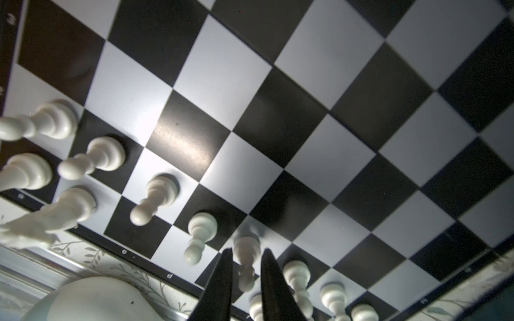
The distance between the lens and the white pawn near (246,258) is 9.5 cm.
